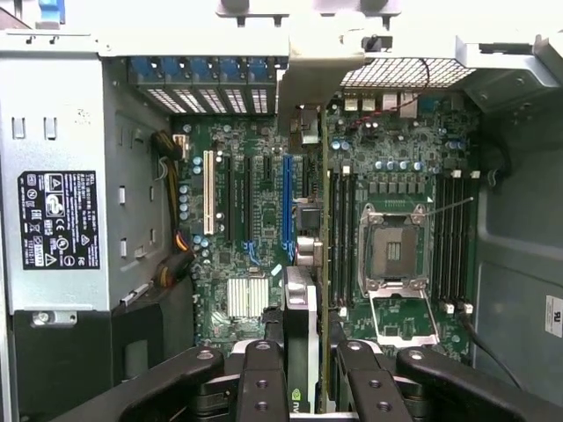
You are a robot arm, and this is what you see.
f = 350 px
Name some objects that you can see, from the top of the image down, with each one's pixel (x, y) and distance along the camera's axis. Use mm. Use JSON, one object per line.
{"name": "blue PCIe slot", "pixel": [171, 66], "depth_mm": 241}
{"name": "blue PCIe slot", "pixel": [142, 66], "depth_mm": 242}
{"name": "blue PCIe slot", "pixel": [257, 67], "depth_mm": 244}
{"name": "blue PCIe slot", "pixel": [229, 67], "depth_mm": 242}
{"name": "blue PCIe slot", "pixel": [201, 71], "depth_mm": 245}
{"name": "black RAM slot", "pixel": [306, 162], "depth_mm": 359}
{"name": "black RAM slot", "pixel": [267, 170], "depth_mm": 358}
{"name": "black RAM slot", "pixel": [229, 173], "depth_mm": 361}
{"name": "black RAM slot", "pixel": [333, 178], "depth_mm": 363}
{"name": "green computer motherboard", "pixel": [240, 182], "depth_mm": 366}
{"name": "black RAM slot", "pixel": [457, 184], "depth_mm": 367}
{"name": "black RAM slot", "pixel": [248, 187], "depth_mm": 365}
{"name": "black RAM slot", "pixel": [471, 189], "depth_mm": 370}
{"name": "black RAM slot", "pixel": [444, 200], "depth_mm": 370}
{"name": "black RAM slot", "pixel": [449, 218], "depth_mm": 370}
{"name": "blue PCIe slot", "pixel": [287, 223], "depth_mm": 365}
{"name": "black RAM slot", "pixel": [438, 240], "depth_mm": 372}
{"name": "black RAM slot", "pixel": [351, 243], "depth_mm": 370}
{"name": "black RAM slot", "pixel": [462, 257], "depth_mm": 373}
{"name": "black RAM slot", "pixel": [342, 275], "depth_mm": 373}

